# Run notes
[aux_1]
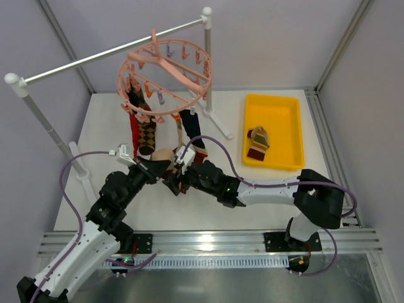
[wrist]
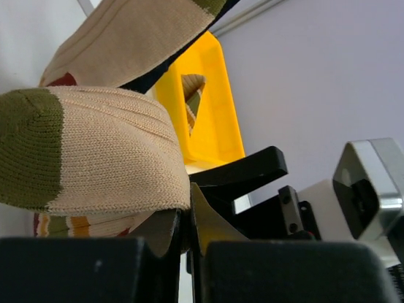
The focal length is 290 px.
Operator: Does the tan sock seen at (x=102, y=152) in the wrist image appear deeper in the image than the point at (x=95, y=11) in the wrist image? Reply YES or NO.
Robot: NO
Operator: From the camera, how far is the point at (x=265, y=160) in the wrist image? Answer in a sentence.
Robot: It's about 19.3 cm away.
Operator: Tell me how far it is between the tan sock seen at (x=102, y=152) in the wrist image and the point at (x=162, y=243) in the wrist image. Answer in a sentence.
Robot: It comes to 4.4 cm.
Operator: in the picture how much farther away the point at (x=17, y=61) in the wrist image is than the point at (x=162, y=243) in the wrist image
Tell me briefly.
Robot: Estimated 25.0 cm.
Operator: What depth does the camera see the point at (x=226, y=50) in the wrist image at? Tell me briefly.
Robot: Estimated at 96.1 cm.
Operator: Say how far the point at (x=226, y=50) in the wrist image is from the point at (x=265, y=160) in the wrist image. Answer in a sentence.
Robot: My estimate is 84.2 cm.
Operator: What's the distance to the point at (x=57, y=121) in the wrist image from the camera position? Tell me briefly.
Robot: 10.0 cm, roughly.
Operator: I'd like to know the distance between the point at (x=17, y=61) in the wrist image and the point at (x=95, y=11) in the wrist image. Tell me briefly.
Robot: About 16.8 cm apart.
